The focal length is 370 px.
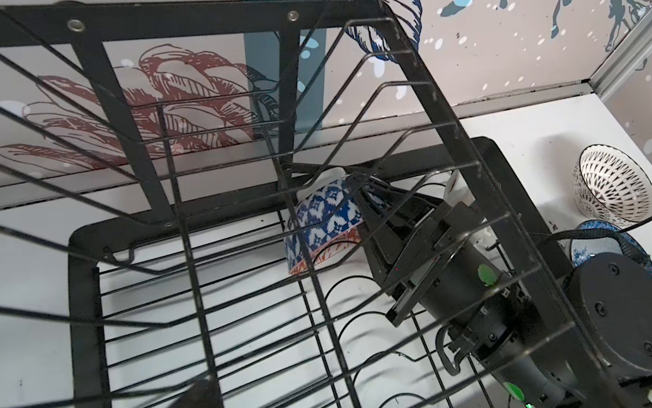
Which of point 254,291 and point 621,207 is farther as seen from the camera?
point 621,207

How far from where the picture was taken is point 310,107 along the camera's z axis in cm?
47.7

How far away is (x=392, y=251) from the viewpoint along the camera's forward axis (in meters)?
0.26

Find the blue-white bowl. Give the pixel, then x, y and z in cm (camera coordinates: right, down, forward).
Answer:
(325, 225), at (0.3, 1.5, 29.1)

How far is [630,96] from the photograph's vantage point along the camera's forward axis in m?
0.60

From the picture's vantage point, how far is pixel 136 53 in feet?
1.19

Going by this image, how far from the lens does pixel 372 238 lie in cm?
28.1

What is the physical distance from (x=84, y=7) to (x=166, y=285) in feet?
0.77

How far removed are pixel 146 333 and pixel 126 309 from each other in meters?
0.03

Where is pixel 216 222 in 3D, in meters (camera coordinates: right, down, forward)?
(-0.097, 0.014, 0.379)

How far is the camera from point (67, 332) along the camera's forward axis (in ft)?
1.16

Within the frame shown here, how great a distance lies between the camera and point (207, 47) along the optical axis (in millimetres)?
375

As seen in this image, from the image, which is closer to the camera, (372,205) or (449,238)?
(449,238)

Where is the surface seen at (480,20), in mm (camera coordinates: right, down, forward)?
(201, -224, 445)

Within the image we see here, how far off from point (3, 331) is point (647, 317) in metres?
0.45

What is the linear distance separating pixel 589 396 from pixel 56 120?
0.45 metres

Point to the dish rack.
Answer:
[83, 271]

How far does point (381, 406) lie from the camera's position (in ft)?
1.09

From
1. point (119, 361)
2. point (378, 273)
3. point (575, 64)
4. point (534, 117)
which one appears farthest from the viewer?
point (575, 64)
